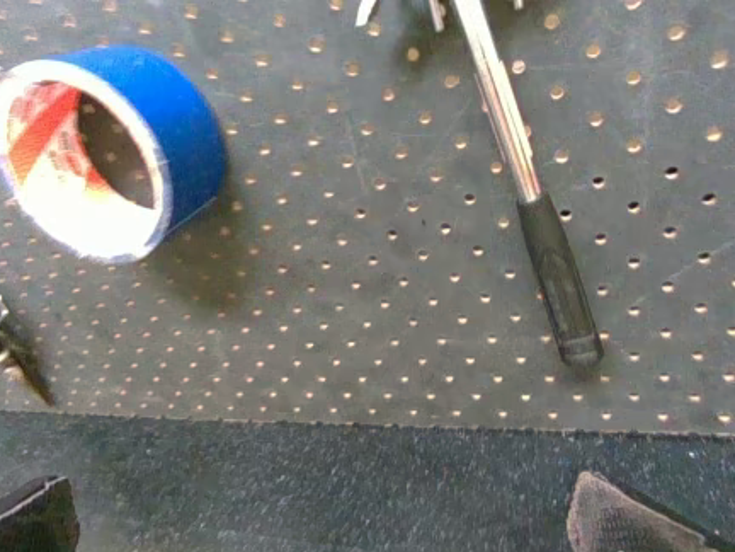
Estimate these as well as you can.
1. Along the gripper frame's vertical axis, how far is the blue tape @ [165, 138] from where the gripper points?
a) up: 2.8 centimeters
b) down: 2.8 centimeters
a
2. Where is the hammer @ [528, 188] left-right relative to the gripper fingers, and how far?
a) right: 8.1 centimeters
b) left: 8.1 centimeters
a
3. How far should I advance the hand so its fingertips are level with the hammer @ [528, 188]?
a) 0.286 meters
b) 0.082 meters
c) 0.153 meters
c
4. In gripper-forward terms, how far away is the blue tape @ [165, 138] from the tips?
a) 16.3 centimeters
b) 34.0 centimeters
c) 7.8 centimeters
a
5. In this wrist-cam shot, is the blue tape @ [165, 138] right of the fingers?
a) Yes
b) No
b
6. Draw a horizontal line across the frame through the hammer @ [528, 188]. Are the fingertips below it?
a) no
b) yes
b
